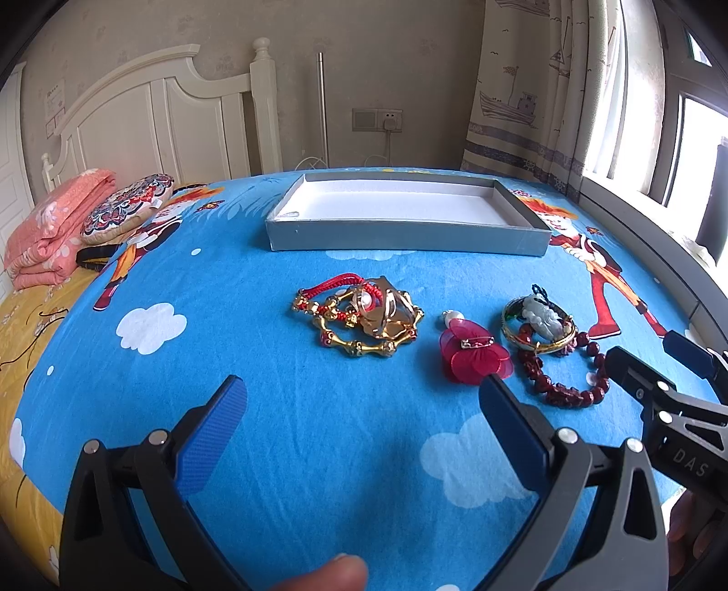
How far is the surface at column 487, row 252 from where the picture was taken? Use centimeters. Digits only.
26.1
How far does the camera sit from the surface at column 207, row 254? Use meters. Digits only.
0.269
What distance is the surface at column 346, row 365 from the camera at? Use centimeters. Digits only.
16.6
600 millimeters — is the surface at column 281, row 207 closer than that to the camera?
yes
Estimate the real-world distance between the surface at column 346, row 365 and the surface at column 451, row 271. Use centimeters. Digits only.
13.0
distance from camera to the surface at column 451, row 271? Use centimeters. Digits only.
23.7
